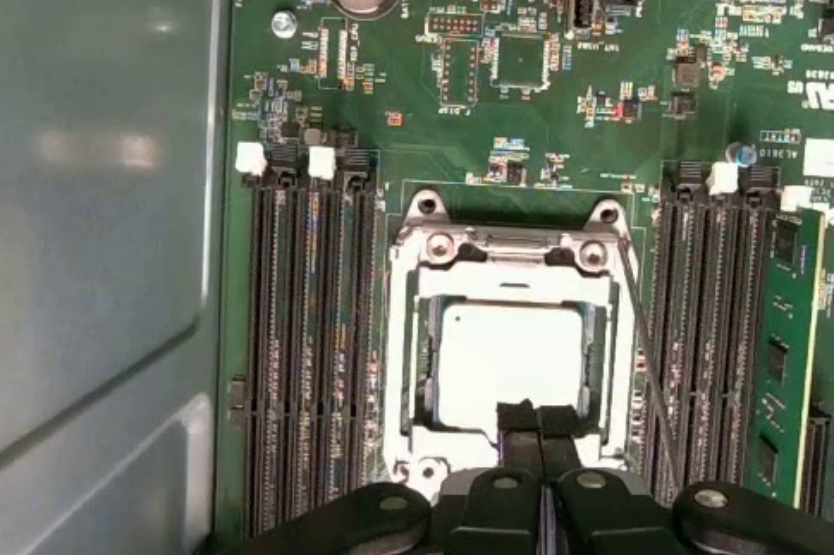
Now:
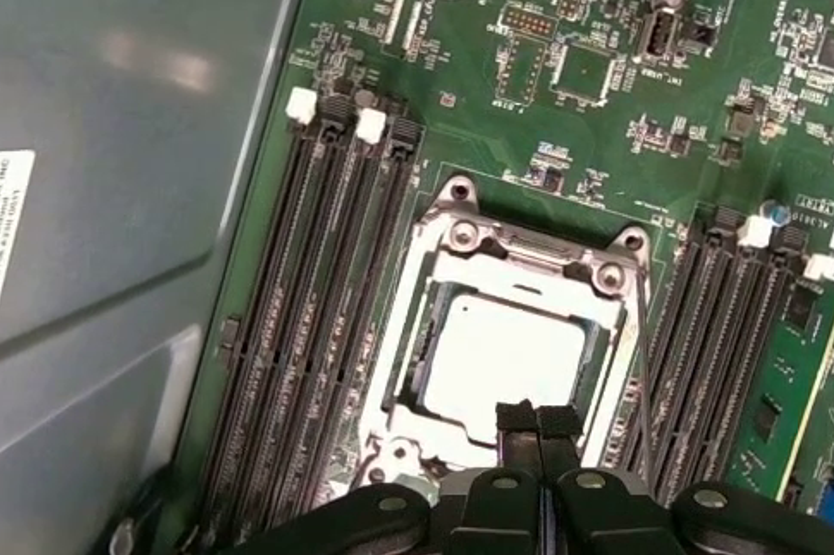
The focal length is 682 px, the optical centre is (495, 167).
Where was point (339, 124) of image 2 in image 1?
[290, 168]
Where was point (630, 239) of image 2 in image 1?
[604, 213]
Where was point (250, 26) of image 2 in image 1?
[179, 94]
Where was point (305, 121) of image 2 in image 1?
[258, 172]
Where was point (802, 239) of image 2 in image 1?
[772, 174]
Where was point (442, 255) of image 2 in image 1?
[423, 271]
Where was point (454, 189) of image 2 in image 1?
[422, 204]
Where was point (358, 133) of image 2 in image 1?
[311, 172]
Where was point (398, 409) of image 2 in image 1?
[416, 431]
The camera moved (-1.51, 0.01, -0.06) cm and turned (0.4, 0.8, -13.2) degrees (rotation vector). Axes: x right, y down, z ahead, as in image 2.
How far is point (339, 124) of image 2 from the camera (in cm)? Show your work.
In image 1: (290, 168)
Lens distortion: small
Corrected for the turn = (290, 168) rotated by (-0.4, -0.8, 13.2) degrees = (284, 125)
Disparity in x = 284 - 339 = -55 px
Pixels from centre = 284 - 495 = -211 px
Depth = (focal length × move right - pixels from centre × move ahead) / disparity = (682 × (-1.51) - (-211) × (-0.06)) / (-55) = (-1029.82 - 12.66) / (-55) = -1042.48 / (-55) = 19.0 cm
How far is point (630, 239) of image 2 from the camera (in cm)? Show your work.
In image 1: (604, 213)
Lens distortion: small
Corrected for the turn = (604, 213) rotated by (-0.4, -0.8, 13.2) degrees = (581, 240)
Disparity in x = 581 - 630 = -49 px
Pixels from centre = 581 - 495 = 86 px
Depth = (focal length × move right - pixels from centre × move ahead) / disparity = (682 × (-1.51) - 86 × (-0.06)) / (-49) = (-1029.82 - (-5.16)) / (-49) = -1024.66 / (-49) = 20.9 cm
